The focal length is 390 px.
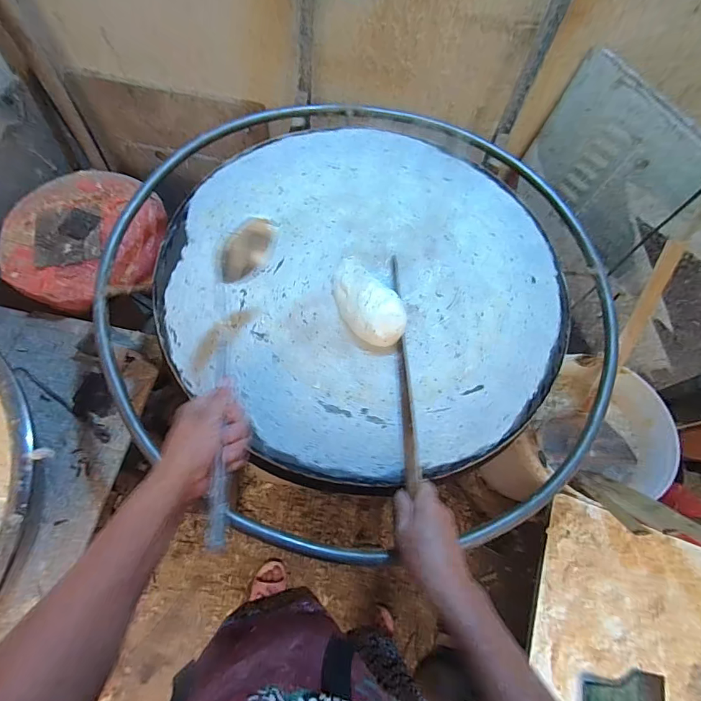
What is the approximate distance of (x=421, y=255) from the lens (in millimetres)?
642

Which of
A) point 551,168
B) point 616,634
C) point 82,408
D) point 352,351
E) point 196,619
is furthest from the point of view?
point 196,619

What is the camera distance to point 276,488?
128.5 centimetres

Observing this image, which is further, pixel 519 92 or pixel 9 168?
pixel 9 168

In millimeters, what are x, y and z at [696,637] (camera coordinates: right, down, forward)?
(536, 444, 636)

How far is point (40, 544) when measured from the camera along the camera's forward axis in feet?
2.044

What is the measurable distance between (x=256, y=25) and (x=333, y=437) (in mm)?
853

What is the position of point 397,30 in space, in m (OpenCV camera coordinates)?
(0.091, -0.631, 0.771)

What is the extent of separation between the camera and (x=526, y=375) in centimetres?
58.4

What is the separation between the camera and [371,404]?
0.543 m

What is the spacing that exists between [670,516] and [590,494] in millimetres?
108

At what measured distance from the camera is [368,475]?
1.673 ft

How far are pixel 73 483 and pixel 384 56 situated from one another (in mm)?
1016

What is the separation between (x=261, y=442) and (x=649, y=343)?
85.6 cm

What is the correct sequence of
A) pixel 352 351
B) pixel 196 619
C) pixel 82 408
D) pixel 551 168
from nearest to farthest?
pixel 352 351 < pixel 82 408 < pixel 551 168 < pixel 196 619

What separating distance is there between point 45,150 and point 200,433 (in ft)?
3.472

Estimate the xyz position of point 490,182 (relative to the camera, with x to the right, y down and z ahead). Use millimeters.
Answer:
(257, -309, 730)

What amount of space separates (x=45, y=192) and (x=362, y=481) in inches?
34.93

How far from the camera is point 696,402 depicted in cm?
107.8

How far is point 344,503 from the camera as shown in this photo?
1279 mm

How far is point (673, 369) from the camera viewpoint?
33.70 inches

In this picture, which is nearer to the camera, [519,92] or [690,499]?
[519,92]
